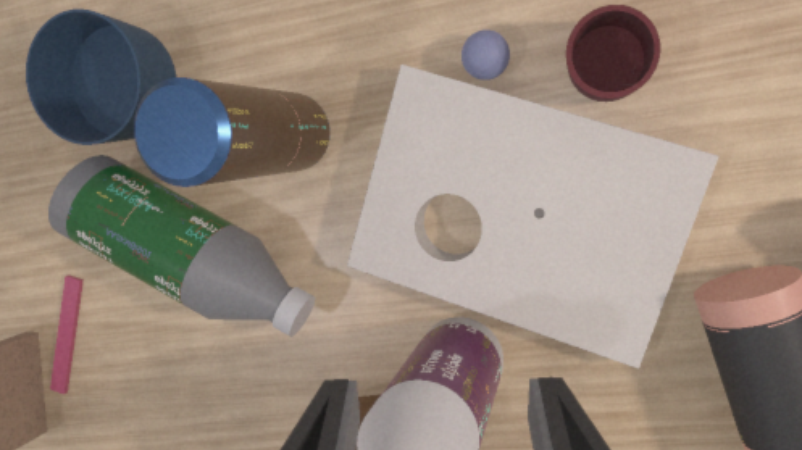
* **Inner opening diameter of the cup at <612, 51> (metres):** 0.04
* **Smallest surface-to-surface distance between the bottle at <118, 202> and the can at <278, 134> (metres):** 0.04
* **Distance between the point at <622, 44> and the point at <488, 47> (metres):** 0.08
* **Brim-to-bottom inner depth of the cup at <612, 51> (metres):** 0.05
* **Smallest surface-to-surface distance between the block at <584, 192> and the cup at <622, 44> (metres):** 0.01
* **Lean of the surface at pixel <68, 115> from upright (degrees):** 4
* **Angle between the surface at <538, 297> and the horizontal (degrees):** 0
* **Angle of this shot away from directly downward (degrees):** 18
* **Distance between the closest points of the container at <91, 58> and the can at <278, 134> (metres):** 0.06
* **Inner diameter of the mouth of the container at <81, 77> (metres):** 0.08
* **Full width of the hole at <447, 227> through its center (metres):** 0.04
